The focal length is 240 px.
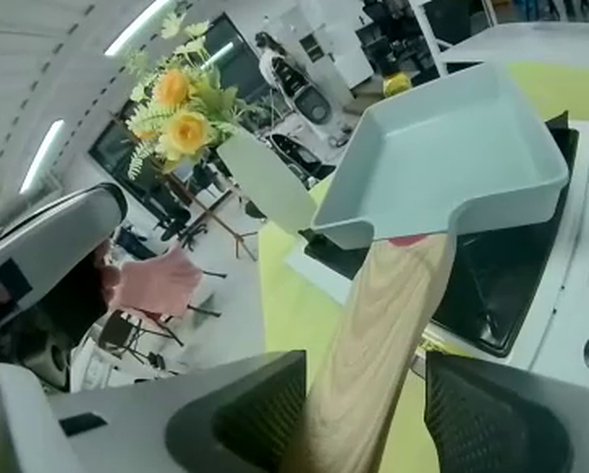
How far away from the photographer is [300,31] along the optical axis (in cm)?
308.4

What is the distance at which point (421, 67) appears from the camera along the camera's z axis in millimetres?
1665

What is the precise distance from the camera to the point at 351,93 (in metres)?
3.621

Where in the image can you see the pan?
(444, 153)

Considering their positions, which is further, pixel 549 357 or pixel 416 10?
pixel 416 10

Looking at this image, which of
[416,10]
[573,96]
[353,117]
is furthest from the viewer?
[353,117]

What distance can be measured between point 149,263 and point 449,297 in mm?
2066

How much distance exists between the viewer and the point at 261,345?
5.061ft

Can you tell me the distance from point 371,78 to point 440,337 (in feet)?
14.412

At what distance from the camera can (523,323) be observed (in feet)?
0.275

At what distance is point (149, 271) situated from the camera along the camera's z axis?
1.800 m

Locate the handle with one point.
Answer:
(371,353)

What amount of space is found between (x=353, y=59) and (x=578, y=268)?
14.253 feet

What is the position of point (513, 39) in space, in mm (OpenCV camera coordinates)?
(1032, -1040, 707)

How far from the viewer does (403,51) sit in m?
3.131

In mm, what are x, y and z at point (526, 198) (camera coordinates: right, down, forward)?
(108, -19, 81)

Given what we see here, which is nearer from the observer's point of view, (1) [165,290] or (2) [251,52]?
(1) [165,290]

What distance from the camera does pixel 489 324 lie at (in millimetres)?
98

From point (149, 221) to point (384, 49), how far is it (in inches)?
215.63
